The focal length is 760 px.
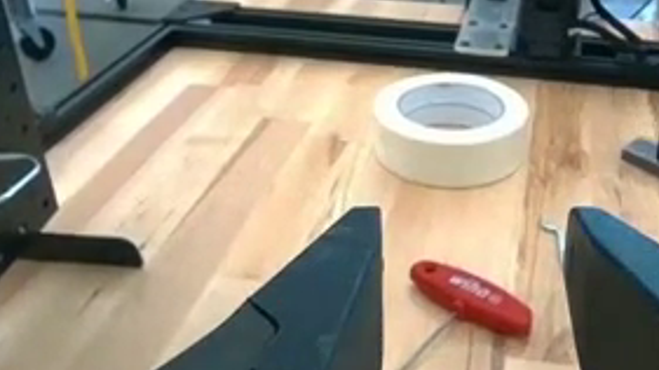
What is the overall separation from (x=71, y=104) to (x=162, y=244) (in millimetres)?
205

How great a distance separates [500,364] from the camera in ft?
1.30

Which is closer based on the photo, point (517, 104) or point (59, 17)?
point (517, 104)

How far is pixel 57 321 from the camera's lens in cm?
44.4

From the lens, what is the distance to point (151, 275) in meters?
0.47

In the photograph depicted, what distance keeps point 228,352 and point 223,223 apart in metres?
0.45

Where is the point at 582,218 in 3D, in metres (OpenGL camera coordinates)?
(0.034, -0.005, -0.099)

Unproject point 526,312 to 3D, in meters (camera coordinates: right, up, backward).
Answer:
(0.108, -0.069, -0.411)

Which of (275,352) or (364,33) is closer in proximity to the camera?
(275,352)

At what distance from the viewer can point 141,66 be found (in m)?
0.73

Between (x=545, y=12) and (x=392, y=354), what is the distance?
38.7 centimetres

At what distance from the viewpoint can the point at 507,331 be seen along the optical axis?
411 mm

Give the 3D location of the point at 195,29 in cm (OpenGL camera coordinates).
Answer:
(-13.3, 15.9, -77.9)

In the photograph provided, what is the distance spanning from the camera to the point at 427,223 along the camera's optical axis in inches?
19.90

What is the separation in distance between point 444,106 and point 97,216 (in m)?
0.26

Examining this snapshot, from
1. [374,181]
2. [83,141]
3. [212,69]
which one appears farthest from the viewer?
[212,69]

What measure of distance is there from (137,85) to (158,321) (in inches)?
12.58

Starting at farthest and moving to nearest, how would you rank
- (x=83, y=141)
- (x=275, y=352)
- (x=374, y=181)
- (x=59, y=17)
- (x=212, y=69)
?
(x=59, y=17) → (x=212, y=69) → (x=83, y=141) → (x=374, y=181) → (x=275, y=352)

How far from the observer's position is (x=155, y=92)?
0.69 meters

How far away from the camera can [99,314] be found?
447mm

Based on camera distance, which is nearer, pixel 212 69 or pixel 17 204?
pixel 17 204

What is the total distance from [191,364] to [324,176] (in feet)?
1.62

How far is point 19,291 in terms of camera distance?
467 millimetres
